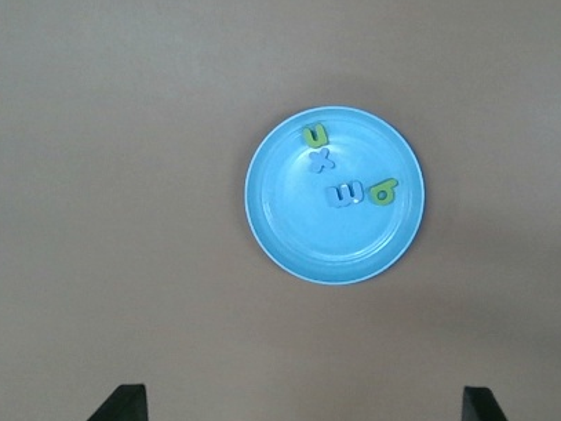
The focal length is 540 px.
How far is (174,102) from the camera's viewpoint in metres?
0.624

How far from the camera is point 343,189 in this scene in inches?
23.76

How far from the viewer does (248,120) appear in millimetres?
616

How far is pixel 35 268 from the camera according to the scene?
2.219 feet

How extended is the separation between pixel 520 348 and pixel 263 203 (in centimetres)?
35.2

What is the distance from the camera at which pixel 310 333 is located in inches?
25.40

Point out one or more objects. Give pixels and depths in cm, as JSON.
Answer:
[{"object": "sky blue plate", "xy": [321, 242], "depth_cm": 61.9}]

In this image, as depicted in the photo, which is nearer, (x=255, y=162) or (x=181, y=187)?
(x=255, y=162)

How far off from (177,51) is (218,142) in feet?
0.362

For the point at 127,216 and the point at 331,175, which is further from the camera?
the point at 127,216

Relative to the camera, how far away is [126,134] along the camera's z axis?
63.7 centimetres

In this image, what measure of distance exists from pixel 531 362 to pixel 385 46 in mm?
412

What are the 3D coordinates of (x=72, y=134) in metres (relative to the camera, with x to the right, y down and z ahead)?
(-0.239, -0.088, 0.645)

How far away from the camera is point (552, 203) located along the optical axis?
58.6 centimetres

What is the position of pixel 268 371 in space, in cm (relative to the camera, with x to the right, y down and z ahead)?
(-1.4, 19.8, 66.0)

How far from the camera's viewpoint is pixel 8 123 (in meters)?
0.652

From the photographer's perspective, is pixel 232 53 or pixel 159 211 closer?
pixel 232 53

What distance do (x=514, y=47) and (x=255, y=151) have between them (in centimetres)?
31.2
